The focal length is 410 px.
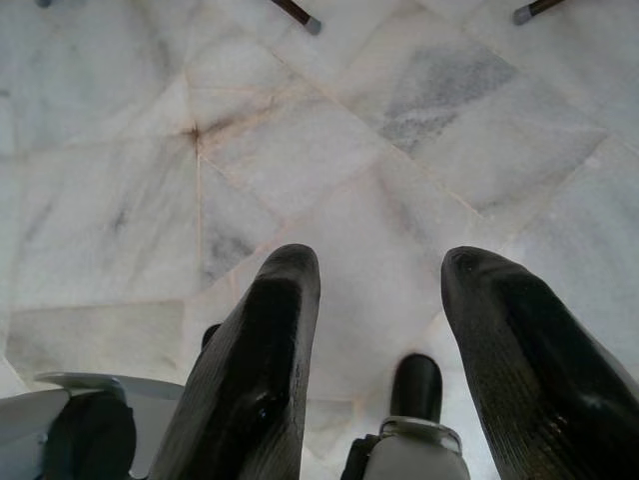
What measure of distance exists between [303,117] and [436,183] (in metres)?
0.272

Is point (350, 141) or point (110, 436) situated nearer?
point (110, 436)

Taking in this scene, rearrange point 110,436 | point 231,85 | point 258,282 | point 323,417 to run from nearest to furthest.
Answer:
1. point 258,282
2. point 110,436
3. point 323,417
4. point 231,85

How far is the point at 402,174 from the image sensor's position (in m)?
0.698

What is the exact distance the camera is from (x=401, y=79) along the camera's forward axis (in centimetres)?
73.6

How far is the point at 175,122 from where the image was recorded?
80.0 cm

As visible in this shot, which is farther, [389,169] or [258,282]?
[389,169]

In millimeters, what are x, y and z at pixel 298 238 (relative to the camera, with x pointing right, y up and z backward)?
(-36, -8, -701)

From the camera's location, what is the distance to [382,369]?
2.075 feet

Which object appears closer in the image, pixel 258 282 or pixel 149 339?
pixel 258 282

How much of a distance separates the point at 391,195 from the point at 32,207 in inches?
28.24

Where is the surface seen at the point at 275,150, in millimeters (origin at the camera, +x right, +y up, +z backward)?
(-80, 153, -745)

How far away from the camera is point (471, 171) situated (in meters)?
0.681

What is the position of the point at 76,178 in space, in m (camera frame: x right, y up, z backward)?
(-0.490, 0.112, -0.815)

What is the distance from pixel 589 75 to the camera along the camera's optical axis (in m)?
0.687

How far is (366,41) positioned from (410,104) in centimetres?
15.7

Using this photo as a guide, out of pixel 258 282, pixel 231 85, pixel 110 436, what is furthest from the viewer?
pixel 231 85

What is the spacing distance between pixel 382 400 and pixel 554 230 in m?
0.383

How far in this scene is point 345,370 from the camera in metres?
0.641

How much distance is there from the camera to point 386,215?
2.253 feet

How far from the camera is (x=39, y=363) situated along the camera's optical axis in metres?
0.734

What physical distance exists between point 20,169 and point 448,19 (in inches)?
35.86

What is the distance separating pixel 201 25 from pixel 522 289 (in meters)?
0.937
